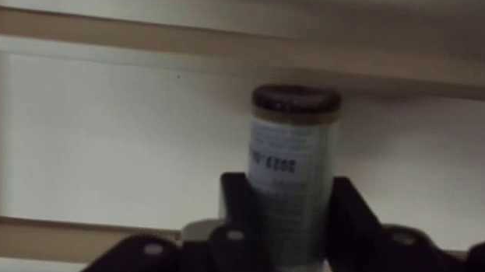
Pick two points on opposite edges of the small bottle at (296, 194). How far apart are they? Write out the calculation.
Actual size ≈ 2.1 cm
Edge pixels: (253, 190), (328, 198)
Size in the image = √((328 - 253)² + (198 - 190)²) = 75 px
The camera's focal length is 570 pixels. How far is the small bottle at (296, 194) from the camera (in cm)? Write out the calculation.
Distance from the camera = focal length · actual size / size in the image = 570 · 2.1 / 75 = 16.0 cm
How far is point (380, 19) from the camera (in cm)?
21.0
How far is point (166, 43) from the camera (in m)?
0.189
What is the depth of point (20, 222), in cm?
23.4
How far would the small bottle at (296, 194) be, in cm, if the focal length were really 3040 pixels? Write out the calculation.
Distance from the camera = focal length · actual size / size in the image = 3040 · 2.1 / 75 = 85.1 cm
